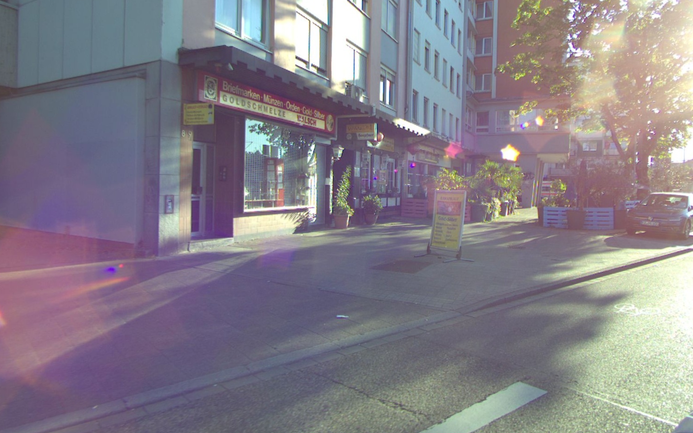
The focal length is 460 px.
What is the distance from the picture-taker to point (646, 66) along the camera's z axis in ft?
69.0

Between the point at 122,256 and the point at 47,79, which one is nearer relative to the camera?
the point at 122,256

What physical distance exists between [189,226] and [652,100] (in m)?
22.2

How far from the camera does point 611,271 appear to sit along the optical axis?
8.89 meters

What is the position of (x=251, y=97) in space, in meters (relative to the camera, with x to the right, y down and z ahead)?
(-2.24, -2.70, 10.64)

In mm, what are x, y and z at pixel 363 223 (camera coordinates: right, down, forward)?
(592, 222, 16365)

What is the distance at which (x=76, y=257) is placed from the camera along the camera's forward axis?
8041mm

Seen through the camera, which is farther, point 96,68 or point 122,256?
point 96,68

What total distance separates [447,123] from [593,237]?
51.9ft

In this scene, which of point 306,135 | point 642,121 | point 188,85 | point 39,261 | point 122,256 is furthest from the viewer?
point 642,121

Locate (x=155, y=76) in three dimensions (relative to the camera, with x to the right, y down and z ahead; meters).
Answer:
(-3.64, -2.56, 8.54)

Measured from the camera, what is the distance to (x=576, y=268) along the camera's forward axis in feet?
28.8

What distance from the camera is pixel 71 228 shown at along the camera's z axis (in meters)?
9.79

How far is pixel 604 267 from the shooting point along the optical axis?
8.90 metres

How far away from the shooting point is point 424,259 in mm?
9364

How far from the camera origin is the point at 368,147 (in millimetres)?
17322

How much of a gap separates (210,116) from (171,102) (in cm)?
194

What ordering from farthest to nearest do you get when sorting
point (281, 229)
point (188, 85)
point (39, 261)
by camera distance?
1. point (281, 229)
2. point (188, 85)
3. point (39, 261)

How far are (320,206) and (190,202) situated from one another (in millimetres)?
5068

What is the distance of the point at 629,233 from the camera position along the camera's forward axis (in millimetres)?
15764

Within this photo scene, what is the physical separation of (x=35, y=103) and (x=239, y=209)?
5283mm

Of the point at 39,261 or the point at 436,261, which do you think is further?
the point at 436,261

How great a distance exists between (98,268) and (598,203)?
66.3 feet
